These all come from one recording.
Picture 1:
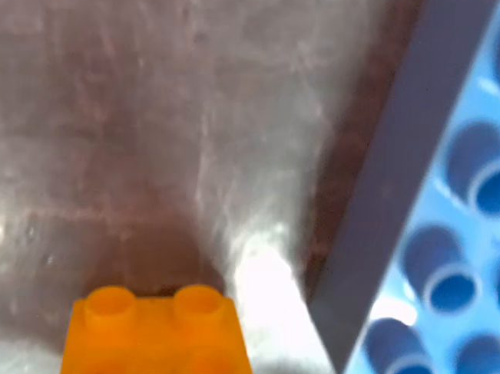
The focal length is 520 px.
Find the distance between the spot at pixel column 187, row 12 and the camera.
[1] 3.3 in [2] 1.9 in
1
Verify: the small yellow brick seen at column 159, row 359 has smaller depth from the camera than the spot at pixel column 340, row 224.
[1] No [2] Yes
2
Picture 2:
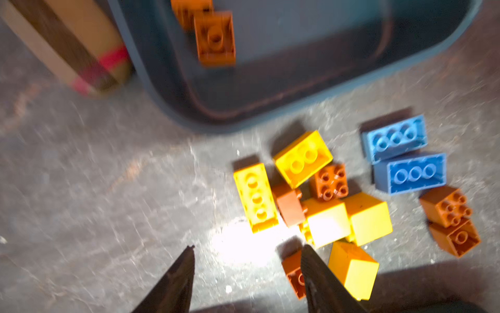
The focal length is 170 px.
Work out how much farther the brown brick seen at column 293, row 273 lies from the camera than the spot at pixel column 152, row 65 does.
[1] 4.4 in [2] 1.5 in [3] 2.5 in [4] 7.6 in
3
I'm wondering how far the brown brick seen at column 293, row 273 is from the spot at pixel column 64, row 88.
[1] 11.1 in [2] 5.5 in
1
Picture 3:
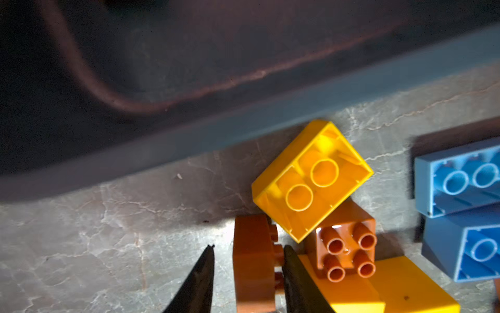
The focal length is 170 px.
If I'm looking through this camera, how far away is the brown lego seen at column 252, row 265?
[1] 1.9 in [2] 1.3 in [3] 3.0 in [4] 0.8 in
3
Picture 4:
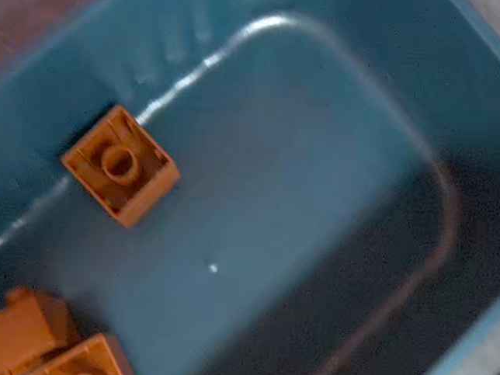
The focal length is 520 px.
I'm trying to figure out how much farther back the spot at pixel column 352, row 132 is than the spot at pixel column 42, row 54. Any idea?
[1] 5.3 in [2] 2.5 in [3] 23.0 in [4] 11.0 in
2
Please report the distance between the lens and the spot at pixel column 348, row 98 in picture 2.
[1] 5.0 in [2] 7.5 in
2
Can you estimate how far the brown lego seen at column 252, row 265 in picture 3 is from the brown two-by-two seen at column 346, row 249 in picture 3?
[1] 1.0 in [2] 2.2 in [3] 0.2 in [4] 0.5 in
2
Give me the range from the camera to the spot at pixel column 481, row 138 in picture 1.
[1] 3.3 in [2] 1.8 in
1
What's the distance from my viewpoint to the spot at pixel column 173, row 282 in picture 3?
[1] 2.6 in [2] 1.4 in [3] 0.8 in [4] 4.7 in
4
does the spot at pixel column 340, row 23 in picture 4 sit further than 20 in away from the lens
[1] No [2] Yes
1
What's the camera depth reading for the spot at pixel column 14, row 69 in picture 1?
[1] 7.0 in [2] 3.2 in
2
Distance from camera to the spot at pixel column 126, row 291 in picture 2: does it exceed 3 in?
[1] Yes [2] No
1
